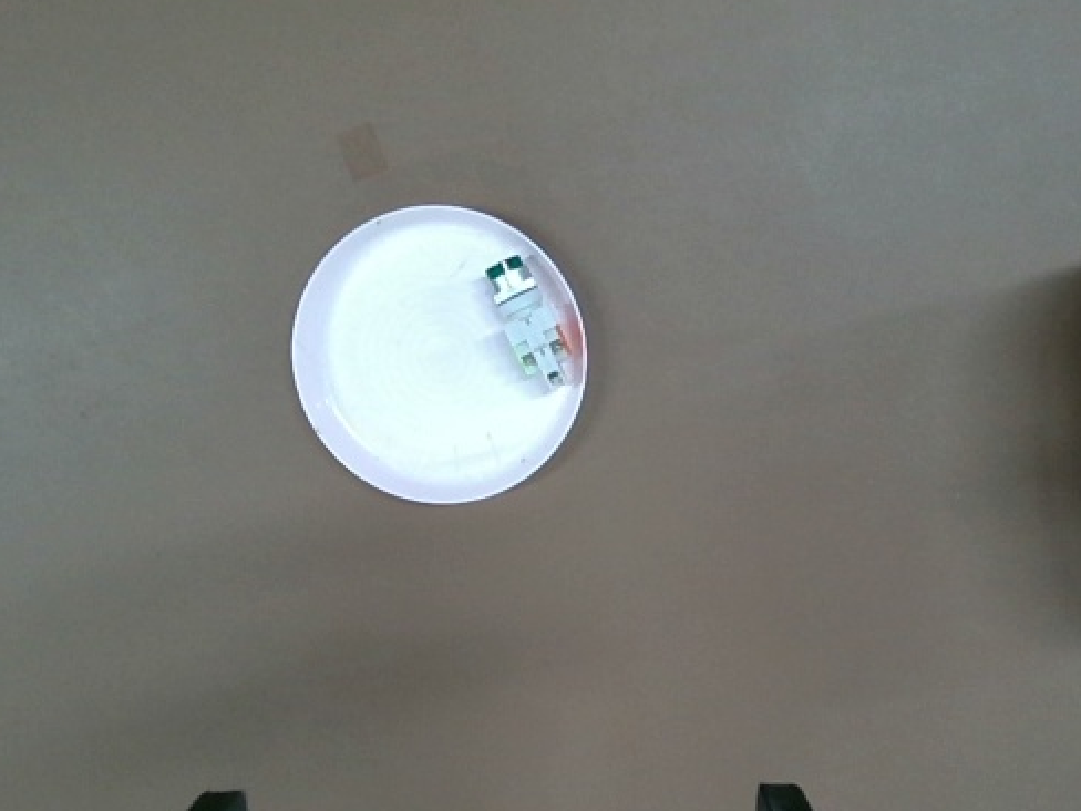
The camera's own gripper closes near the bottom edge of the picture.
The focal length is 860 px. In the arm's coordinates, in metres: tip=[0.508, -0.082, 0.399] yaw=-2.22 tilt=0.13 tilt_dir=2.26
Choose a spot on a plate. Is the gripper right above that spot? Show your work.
Plate: at (415, 388)
Going straight down, the gripper lands at: (566, 444)
Error right in the image ≈ -0.096 m
Error up in the image ≈ 0.037 m
Image right, in the arm's axes = (cos(yaw), sin(yaw)) = (cos(-2.22), sin(-2.22)) = (-0.605, -0.797)
Image up, in the arm's axes = (-sin(yaw), cos(yaw)) = (0.797, -0.605)
Move = error right * image right + error up * image up = -0.096 * (-0.605, -0.797) + 0.037 * (0.797, -0.605) = (0.088, 0.054) m
Goal = tip + move = (0.508, -0.082) + (0.088, 0.054) = (0.596, -0.028) m
Length of the move = sqrt(0.088^2 + 0.054^2) = 0.103 m
Lined up (within 0.02 m)? 0.103 >= 0.02, so no
